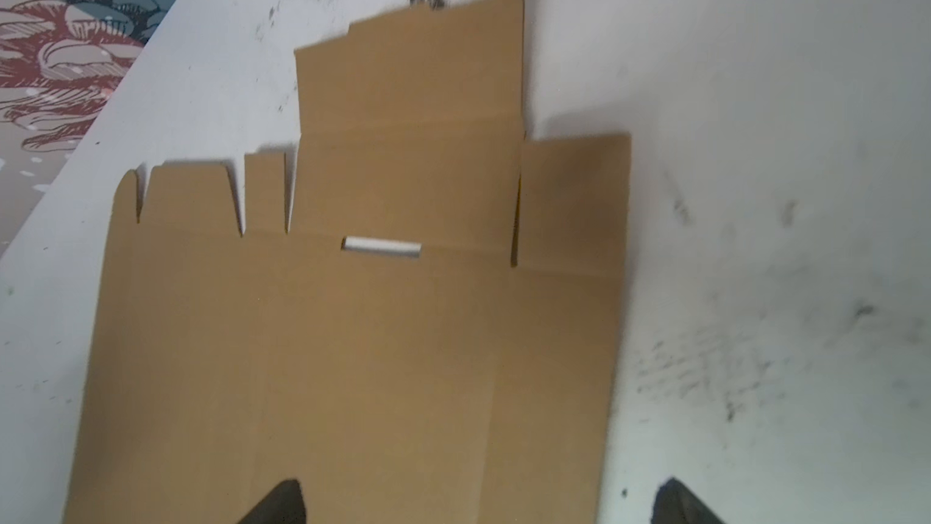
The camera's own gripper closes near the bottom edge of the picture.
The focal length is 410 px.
Question: Where does the sheet at (x=372, y=350) sit, left or right, with respect to the gripper? Format: JSON
Answer: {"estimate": "left"}

Question: Estimate how far from the lens the sheet at (x=372, y=350) is. In m, please. Format: JSON
Answer: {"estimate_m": 0.217}

